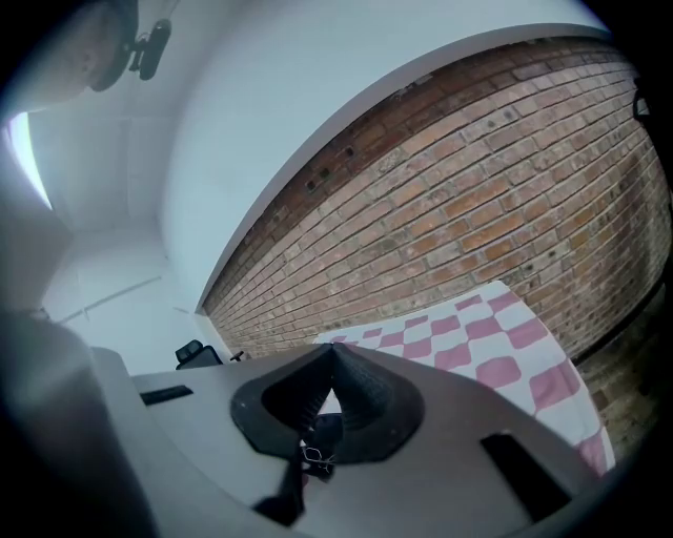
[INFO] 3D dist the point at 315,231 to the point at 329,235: 0.065 meters
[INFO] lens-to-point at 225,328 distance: 1.543 meters
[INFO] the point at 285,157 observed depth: 0.442 meters
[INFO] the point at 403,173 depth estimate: 0.437 meters
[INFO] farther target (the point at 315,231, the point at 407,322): The point at 315,231
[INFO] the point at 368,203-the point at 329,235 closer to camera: The point at 368,203
